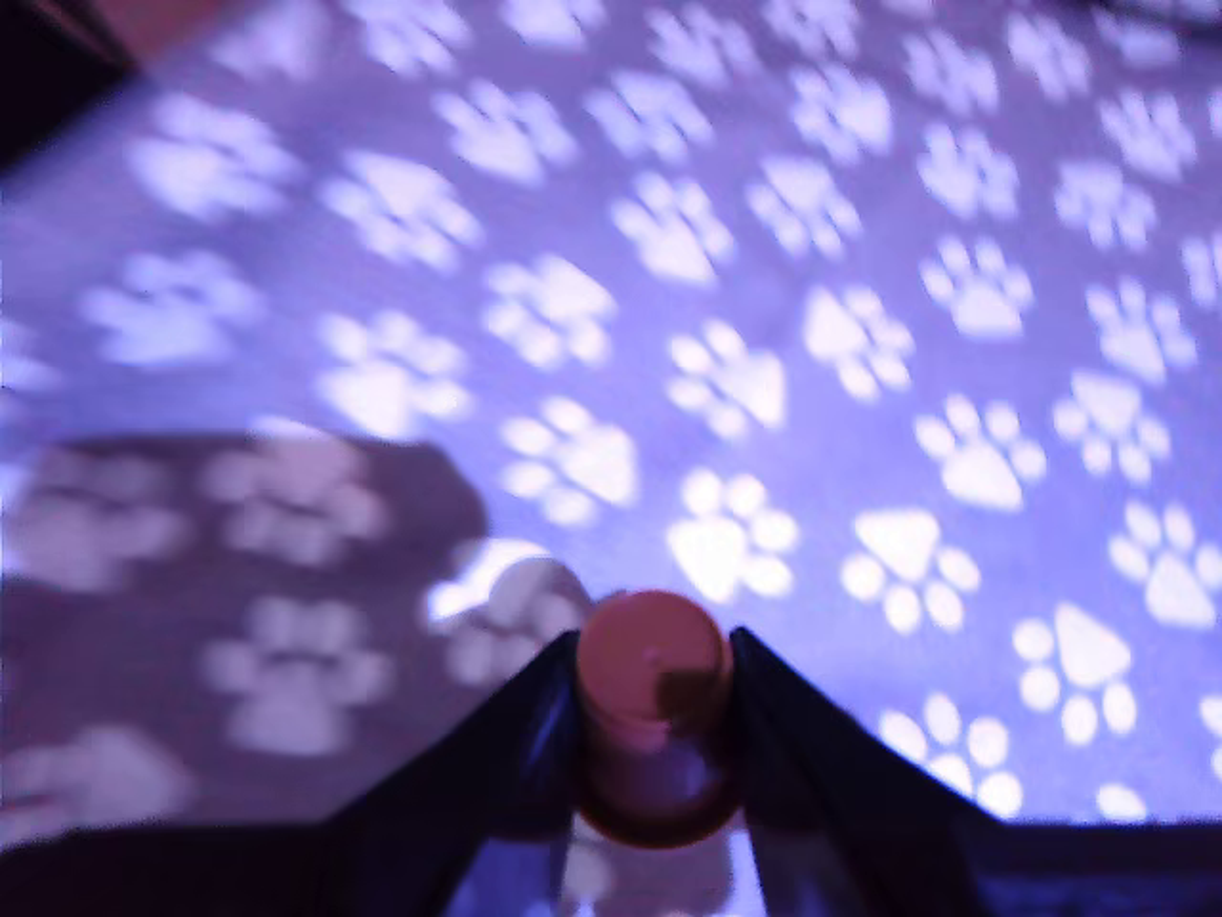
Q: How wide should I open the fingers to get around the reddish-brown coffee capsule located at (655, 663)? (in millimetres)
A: 17 mm.
